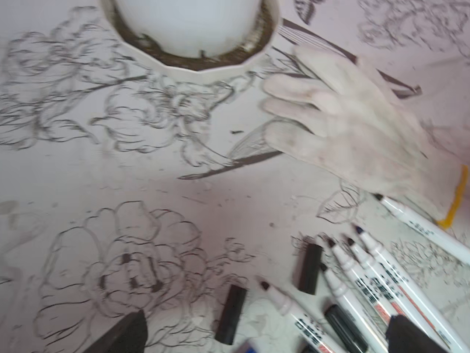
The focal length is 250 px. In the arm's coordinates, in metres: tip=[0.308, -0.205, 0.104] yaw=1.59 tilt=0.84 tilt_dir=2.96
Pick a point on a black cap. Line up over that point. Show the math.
Black cap: pixel (236, 294)
Going straight down, the gripper lands at: (241, 308)
Error right in the image ≈ -0.004 m
Error up in the image ≈ 0.008 m
Image right, in the arm's axes = (cos(yaw), sin(yaw)) = (cos(1.59), sin(1.59)) = (-0.019, 1.000)
Image up, in the arm's axes = (-sin(yaw), cos(yaw)) = (-1.000, -0.019)
Move = error right · image right + error up · image up = -0.004 · (-0.019, 1.000) + 0.008 · (-1.000, -0.019) = (-0.008, -0.004) m
New position = tip + move = (0.308, -0.205) + (-0.008, -0.004) = (0.300, -0.209) m
Length of the move = √((-0.008)² + (-0.004)²) = 0.009 m
Lined up to begin with (within 0.02 m)? 0.009 < 0.02, so yes
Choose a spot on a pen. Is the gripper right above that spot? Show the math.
Pen: pixel (398, 209)
Going straight down, the gripper lands at: (241, 308)
Error right in the image ≈ 0.138 m
Error up in the image ≈ 0.073 m
Image right, in the arm's axes = (cos(yaw), sin(yaw)) = (cos(1.59), sin(1.59)) = (-0.019, 1.000)
Image up, in the arm's axes = (-sin(yaw), cos(yaw)) = (-1.000, -0.019)
Move = error right · image right + error up · image up = 0.138 · (-0.019, 1.000) + 0.073 · (-1.000, -0.019) = (-0.076, 0.137) m
New position = tip + move = (0.308, -0.205) + (-0.076, 0.137) = (0.232, -0.068) m
Length of the move = √((-0.076)² + 0.137²) = 0.157 m
Lined up (within 0.02 m)? 0.157 ≥ 0.02, so no
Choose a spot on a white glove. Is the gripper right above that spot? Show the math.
White glove: pixel (366, 141)
Going straight down, the gripper lands at: (241, 308)
Error right in the image ≈ 0.114 m
Error up in the image ≈ 0.134 m
Image right, in the arm's axes = (cos(yaw), sin(yaw)) = (cos(1.59), sin(1.59)) = (-0.019, 1.000)
Image up, in the arm's axes = (-sin(yaw), cos(yaw)) = (-1.000, -0.019)
Move = error right · image right + error up · image up = 0.114 · (-0.019, 1.000) + 0.134 · (-1.000, -0.019) = (-0.136, 0.111) m
New position = tip + move = (0.308, -0.205) + (-0.136, 0.111) = (0.172, -0.094) m
Length of the move = √((-0.136)² + 0.111²) = 0.176 m
Lined up (within 0.02 m)? 0.176 ≥ 0.02, so no
